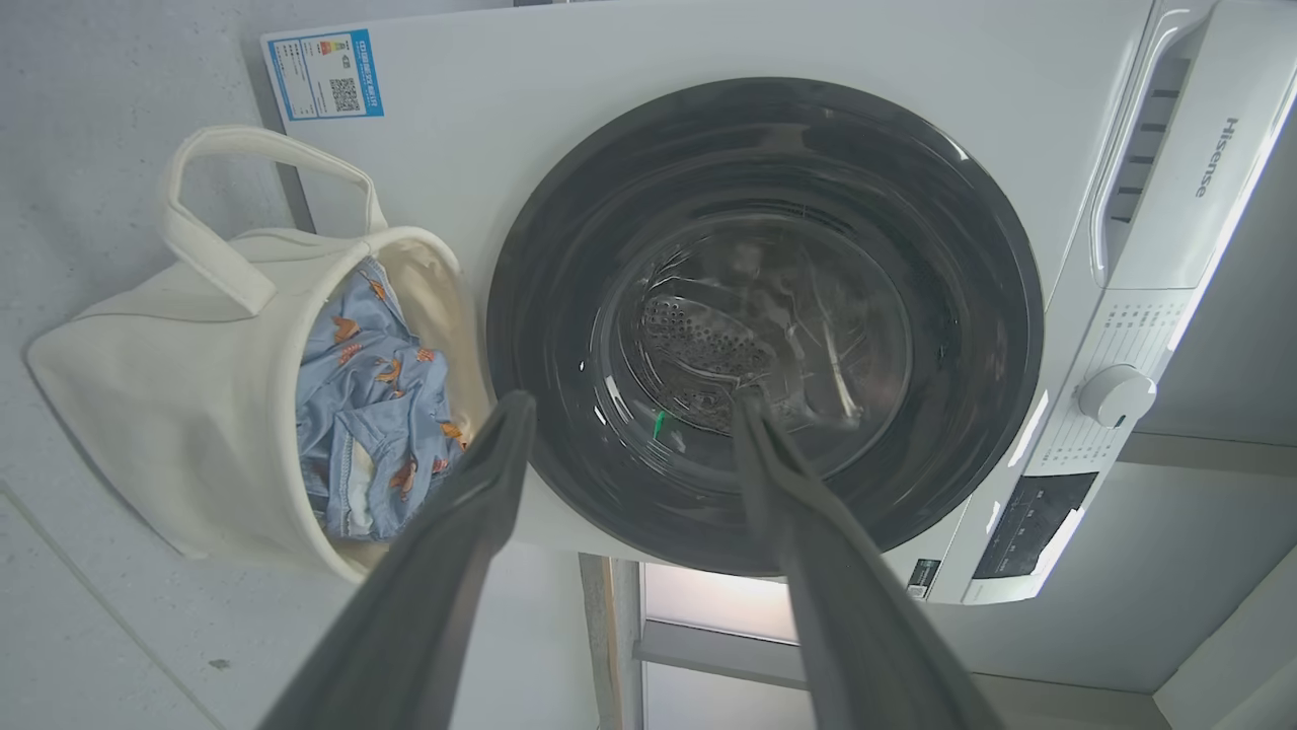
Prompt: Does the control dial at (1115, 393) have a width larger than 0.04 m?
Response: Yep.

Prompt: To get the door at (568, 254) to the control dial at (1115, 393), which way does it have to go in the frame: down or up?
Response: Down.

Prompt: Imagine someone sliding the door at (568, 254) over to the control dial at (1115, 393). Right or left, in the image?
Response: Right.

